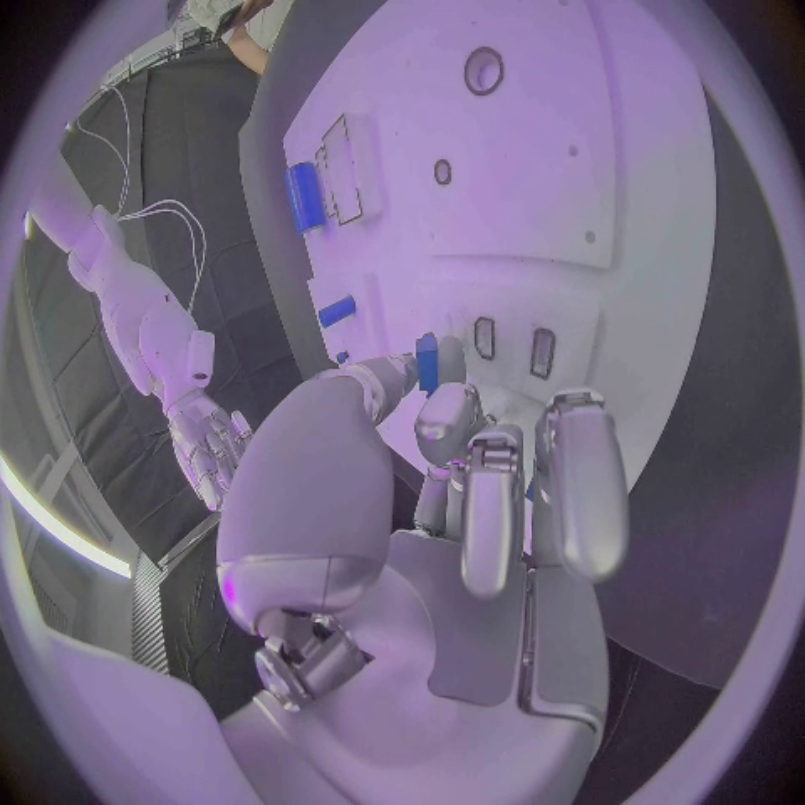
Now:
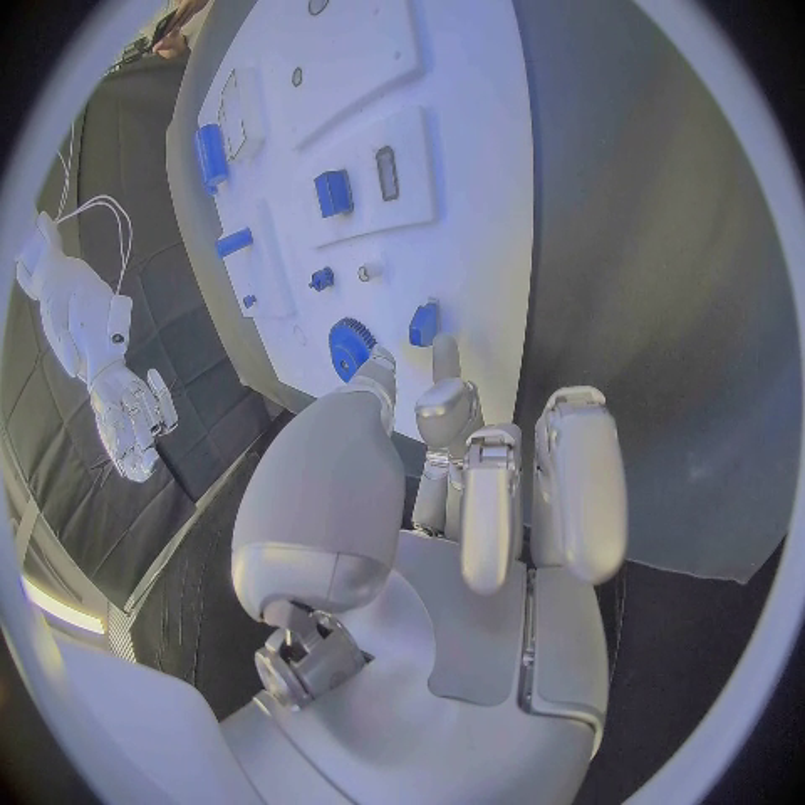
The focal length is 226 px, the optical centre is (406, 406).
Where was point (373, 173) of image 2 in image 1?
[527, 340]
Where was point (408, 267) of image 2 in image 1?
[536, 426]
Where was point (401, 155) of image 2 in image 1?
[564, 343]
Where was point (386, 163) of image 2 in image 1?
[545, 341]
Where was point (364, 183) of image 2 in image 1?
[514, 342]
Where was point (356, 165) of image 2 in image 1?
[509, 319]
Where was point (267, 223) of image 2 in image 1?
[376, 300]
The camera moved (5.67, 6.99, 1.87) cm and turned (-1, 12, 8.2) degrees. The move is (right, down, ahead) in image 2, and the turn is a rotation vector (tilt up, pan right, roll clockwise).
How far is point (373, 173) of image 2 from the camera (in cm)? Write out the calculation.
Match in image 1: (527, 340)
Lens distortion: too large to triangulate
Depth ≈ 10.5 cm
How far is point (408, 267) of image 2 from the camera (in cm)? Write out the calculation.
Match in image 1: (536, 426)
Lens distortion: too large to triangulate
Depth ≈ 13.7 cm
